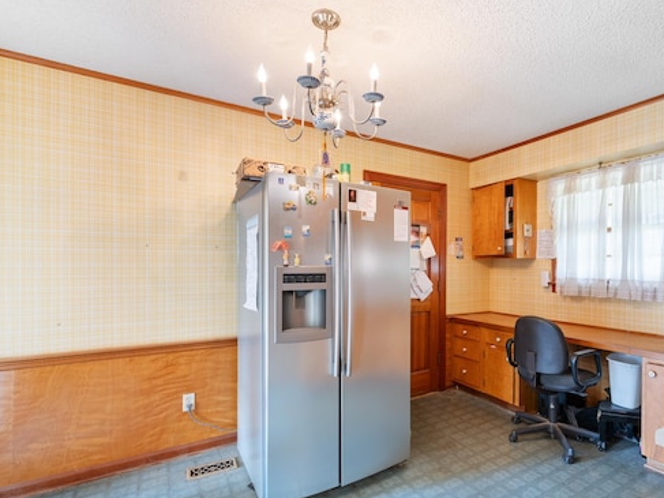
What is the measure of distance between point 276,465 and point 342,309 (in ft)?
2.99

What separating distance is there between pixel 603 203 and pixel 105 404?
4106 millimetres

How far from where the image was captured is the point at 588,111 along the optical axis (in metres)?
2.65

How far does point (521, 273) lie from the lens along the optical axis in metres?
3.65

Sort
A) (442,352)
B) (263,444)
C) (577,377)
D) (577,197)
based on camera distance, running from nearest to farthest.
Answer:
(263,444), (577,377), (577,197), (442,352)

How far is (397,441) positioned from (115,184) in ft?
8.28

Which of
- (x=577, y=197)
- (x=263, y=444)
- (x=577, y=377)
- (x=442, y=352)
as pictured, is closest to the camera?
(x=263, y=444)

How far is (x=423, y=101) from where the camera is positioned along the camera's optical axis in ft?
8.79

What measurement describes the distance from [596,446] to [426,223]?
7.87ft

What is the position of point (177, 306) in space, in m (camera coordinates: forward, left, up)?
(2.69, 1.08, -0.42)

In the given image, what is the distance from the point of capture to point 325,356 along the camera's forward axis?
2039 millimetres

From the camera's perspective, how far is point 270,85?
8.29ft

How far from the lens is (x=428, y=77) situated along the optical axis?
2322 mm

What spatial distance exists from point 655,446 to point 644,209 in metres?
1.75

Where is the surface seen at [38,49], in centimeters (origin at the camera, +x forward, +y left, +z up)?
(234, 168, 115)

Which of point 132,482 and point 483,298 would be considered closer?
point 132,482

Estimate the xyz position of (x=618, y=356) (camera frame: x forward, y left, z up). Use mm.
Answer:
(2597, -2330, -875)

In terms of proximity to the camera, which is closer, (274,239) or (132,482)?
(274,239)

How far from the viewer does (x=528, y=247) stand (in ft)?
11.3

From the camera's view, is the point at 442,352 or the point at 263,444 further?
the point at 442,352

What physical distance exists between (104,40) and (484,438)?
11.9ft

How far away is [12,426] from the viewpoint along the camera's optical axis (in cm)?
227

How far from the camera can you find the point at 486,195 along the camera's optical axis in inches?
149
